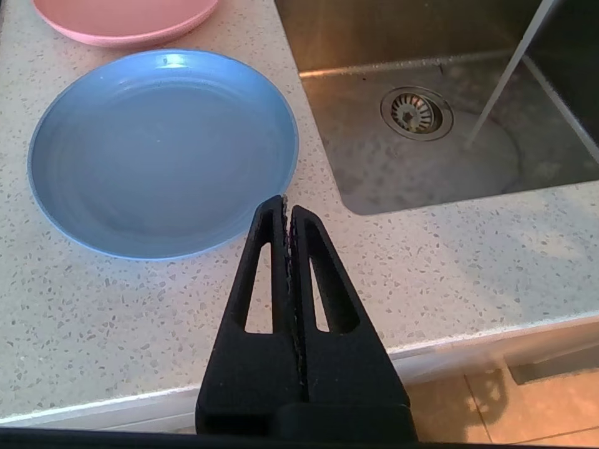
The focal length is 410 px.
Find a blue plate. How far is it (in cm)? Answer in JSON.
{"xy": [164, 147], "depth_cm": 32.3}
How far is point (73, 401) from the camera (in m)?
0.24
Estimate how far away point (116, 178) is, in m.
0.31
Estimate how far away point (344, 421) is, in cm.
6.6
